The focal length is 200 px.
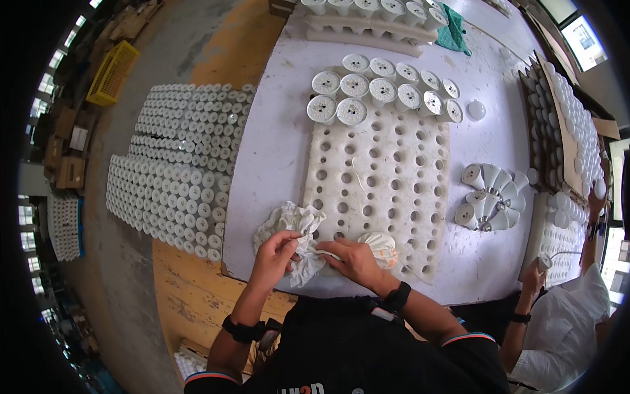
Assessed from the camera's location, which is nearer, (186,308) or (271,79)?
(271,79)

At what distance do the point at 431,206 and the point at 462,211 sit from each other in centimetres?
12.4

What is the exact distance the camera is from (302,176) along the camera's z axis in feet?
1.666

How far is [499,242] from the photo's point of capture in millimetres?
467

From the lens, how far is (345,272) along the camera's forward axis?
0.356 meters

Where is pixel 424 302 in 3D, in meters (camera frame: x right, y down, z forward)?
(0.191, 0.189, 0.288)

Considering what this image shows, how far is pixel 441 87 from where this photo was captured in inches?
15.82

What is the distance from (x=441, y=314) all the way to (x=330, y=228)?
303 mm

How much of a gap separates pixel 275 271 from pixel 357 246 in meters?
0.147

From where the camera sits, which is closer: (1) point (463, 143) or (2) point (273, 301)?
(1) point (463, 143)

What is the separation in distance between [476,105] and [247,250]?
0.842 metres

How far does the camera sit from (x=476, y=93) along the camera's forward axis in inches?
18.90

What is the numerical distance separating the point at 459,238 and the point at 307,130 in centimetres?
52.9

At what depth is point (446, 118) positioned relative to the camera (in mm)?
452

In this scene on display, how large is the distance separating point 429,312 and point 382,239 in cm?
19.0

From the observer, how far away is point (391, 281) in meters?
0.333

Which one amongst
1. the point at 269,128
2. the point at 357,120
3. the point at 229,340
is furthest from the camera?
the point at 269,128

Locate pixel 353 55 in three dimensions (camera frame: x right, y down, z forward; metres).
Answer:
(0.090, -0.355, 0.416)

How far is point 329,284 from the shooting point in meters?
0.496

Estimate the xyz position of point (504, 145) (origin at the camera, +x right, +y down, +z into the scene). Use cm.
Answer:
(67.2, -18.8, 47.2)

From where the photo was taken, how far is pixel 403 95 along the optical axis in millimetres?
401

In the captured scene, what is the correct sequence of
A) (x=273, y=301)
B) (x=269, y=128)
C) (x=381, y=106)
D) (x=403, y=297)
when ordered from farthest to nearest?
1. (x=273, y=301)
2. (x=269, y=128)
3. (x=381, y=106)
4. (x=403, y=297)
